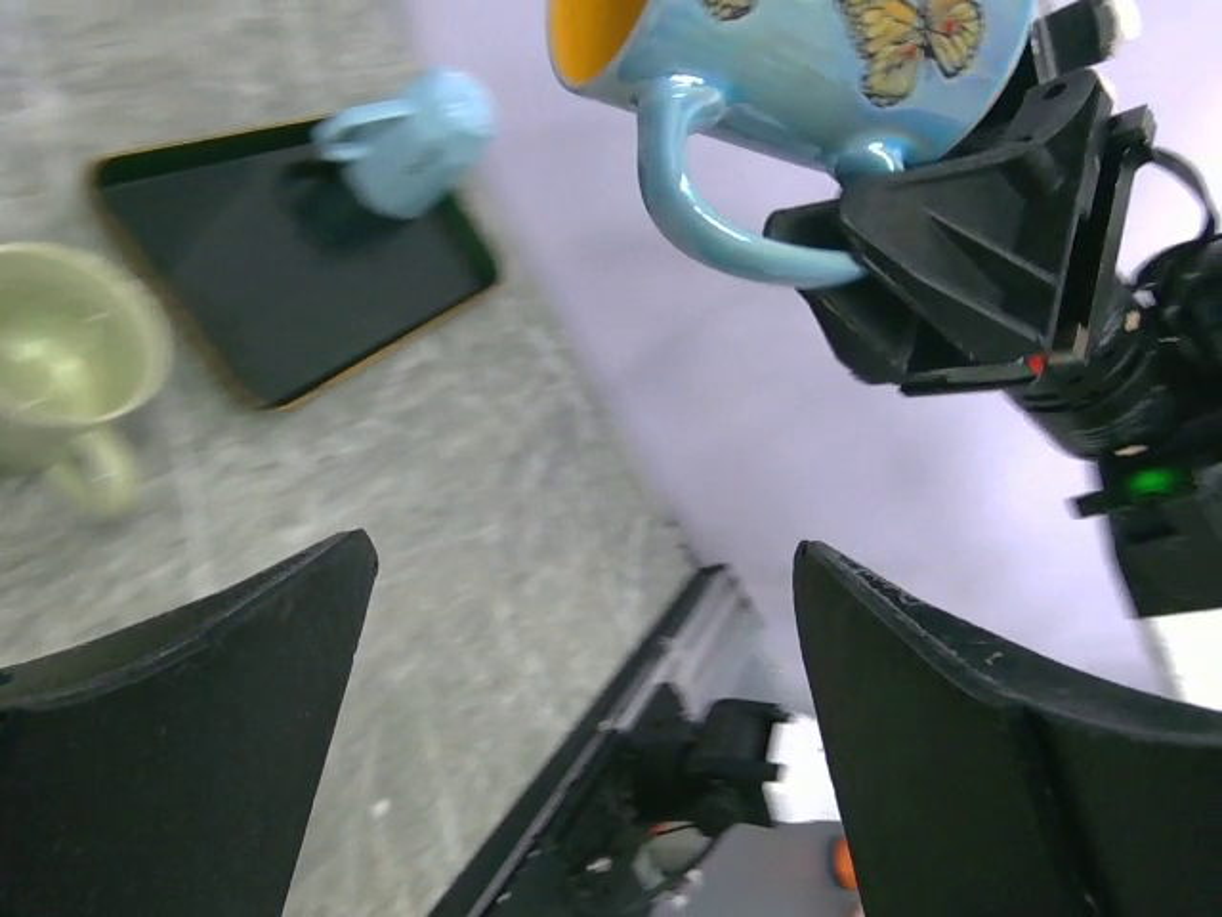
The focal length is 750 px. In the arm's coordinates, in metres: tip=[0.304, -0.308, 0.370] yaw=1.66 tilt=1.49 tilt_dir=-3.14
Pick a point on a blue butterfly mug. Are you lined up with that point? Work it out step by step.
Blue butterfly mug: pixel (850, 90)
Going straight down, the gripper lands at: (50, 765)
Gap right in the image ≈ 0.028 m
Gap up in the image ≈ 0.122 m
Image right, in the arm's axes = (cos(yaw), sin(yaw)) = (cos(1.66), sin(1.66)) = (-0.089, 0.996)
Image up, in the arm's axes = (-sin(yaw), cos(yaw)) = (-0.996, -0.089)
Move = gap right × image right + gap up × image up = 0.028 × (-0.089, 0.996) + 0.122 × (-0.996, -0.089) = (-0.124, 0.017) m
Target = tip + move = (0.304, -0.308) + (-0.124, 0.017) = (0.180, -0.291) m
Length of the move = √((-0.124)² + 0.017²) = 0.125 m
Lined up (within 0.02 m)? 0.125 ≥ 0.02, so no
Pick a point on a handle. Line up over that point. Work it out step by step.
Handle: pixel (100, 472)
Going straight down, the gripper lands at: (50, 765)
Gap right in the image ≈ -0.042 m, after correcting for the viewing angle (in raw pixels, the point is right of the landing spot)
Gap up in the image ≈ 0.113 m
Image right, in the arm's axes = (cos(yaw), sin(yaw)) = (cos(1.66), sin(1.66)) = (-0.089, 0.996)
Image up, in the arm's axes = (-sin(yaw), cos(yaw)) = (-0.996, -0.089)
Move = gap right × image right + gap up × image up = -0.042 × (-0.089, 0.996) + 0.113 × (-0.996, -0.089) = (-0.109, -0.052) m
Target = tip + move = (0.304, -0.308) + (-0.109, -0.052) = (0.195, -0.360) m
Length of the move = √((-0.109)² + (-0.052)²) = 0.121 m
Lined up before moving (within 0.02 m)? 0.121 ≥ 0.02, so no
